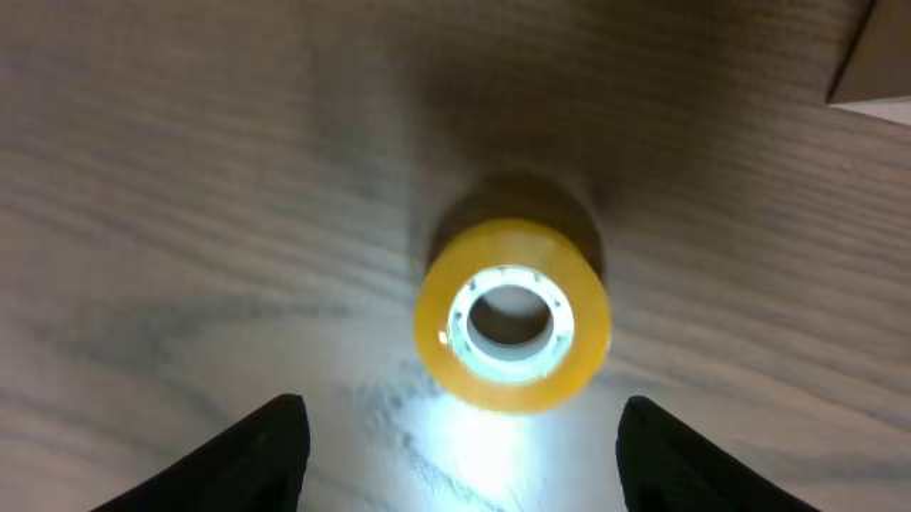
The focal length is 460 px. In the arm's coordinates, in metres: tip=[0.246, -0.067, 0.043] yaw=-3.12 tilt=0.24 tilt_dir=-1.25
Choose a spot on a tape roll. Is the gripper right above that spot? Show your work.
Tape roll: at (510, 377)
Going straight down, the gripper lands at: (466, 342)
Error right in the image ≈ 0.013 m
Error up in the image ≈ -0.010 m
Image right, in the arm's axes = (cos(yaw), sin(yaw)) = (cos(-3.12), sin(-3.12)) = (-1.000, -0.022)
Image up, in the arm's axes = (-sin(yaw), cos(yaw)) = (0.022, -1.000)
Move = error right · image right + error up · image up = 0.013 · (-1.000, -0.022) + (-0.010) · (0.022, -1.000) = (-0.013, 0.010) m
Goal = tip + move = (0.246, -0.067) + (-0.013, 0.010) = (0.233, -0.057) m
Length of the move = √((-0.013)² + 0.010²) = 0.016 m
Lined up (within 0.02 m)? 0.016 < 0.02, so yes
